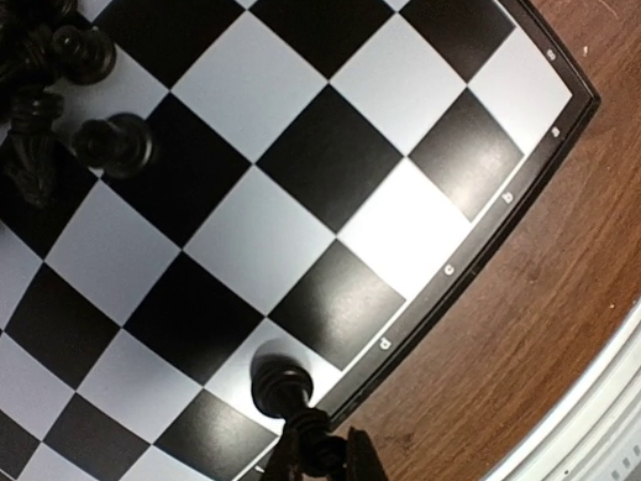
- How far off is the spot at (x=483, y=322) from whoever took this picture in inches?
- 6.1 inches from the camera.
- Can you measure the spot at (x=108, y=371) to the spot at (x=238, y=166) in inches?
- I'd say 3.0 inches.
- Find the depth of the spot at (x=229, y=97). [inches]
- 4.3 inches or so.
